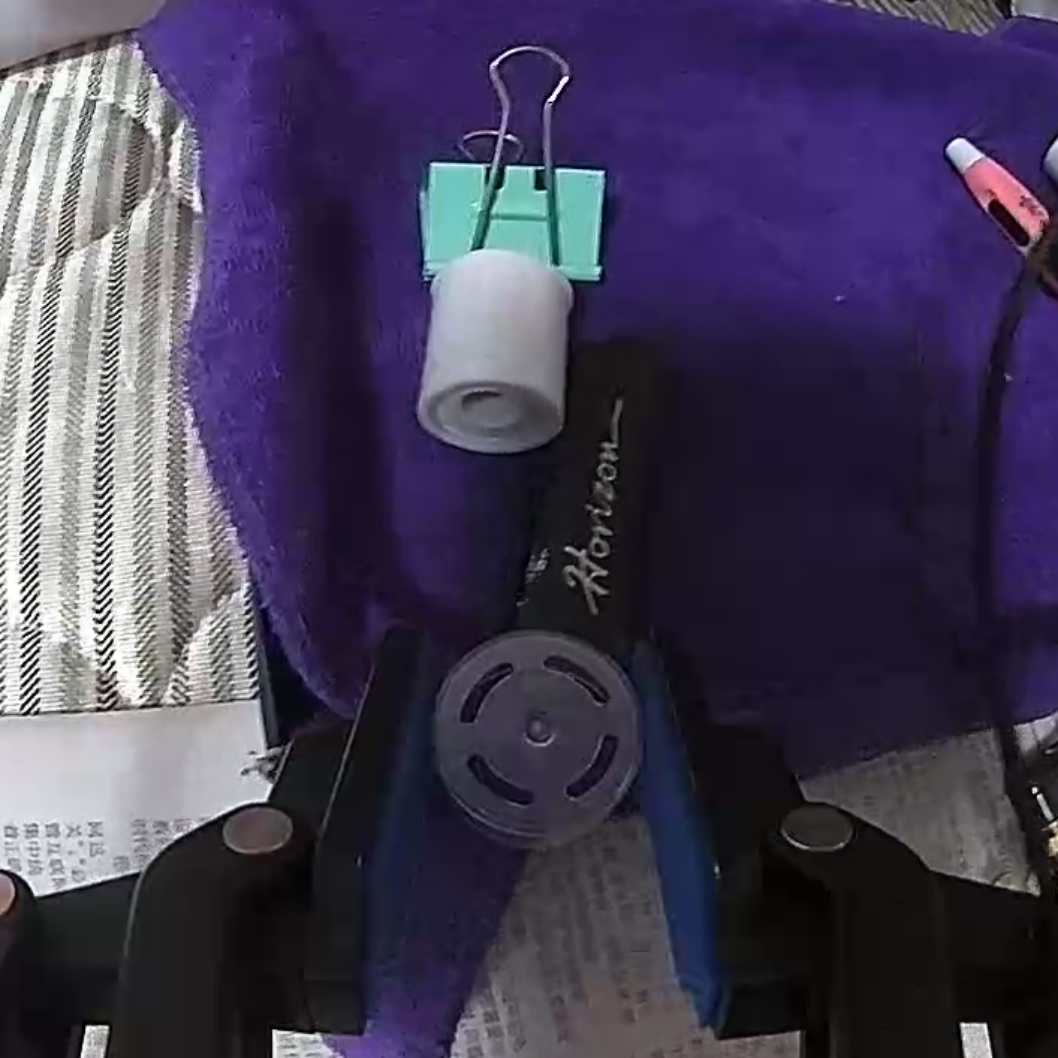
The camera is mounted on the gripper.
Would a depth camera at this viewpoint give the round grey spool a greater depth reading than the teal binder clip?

no

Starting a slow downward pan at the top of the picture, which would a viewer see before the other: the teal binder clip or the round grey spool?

the teal binder clip

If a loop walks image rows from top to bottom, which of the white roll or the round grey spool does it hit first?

the white roll

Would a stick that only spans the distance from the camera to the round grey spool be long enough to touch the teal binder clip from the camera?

no

